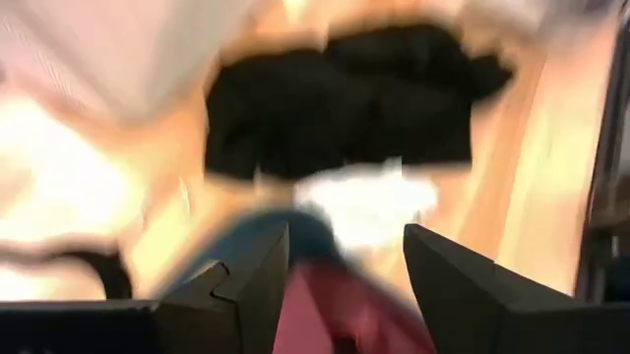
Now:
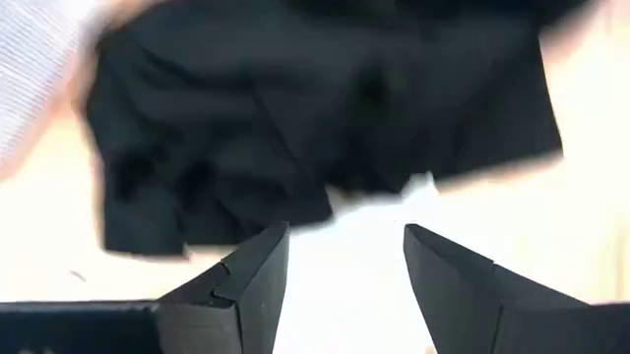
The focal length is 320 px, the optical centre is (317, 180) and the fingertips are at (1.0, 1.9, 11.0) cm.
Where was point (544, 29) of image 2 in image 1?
[475, 100]
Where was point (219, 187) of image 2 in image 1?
[284, 147]
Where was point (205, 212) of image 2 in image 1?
[275, 158]
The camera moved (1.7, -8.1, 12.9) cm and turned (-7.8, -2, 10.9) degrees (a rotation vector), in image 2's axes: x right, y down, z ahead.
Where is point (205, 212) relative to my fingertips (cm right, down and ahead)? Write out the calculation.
Same point in image 1: (275, 158)
Lens distortion: small
With the camera's turn undone = (275, 158) rotated by (7.8, 2, -10.9) degrees = (278, 121)
Disparity in y = 121 − 212 = -91 px
Pixels from centre = 121 − 180 = -59 px
Depth = (focal length × move down − pixels from centre × move ahead) / disparity = (320 × (-8.1) − (-59) × 12.9) / (-91) = (-2592 − (-761.1)) / (-91) = -1830.9 / (-91) = 20.1 cm
Right of the camera = (x − centre x) × depth / focal length = (205 − 317) × 20.1 / 320 = -7.0 cm
Down from the camera = (y − centre y) × depth / focal length = (212 − 180) × 20.1 / 320 = 2.0 cm
From the fingertips = (right, down, depth) − fingertips = (-7.0, 2.0, 20.1) − (1.0, 1.9, 11.0) = (-8.0, 0.1, 9.1) cm
Between the fingers? no
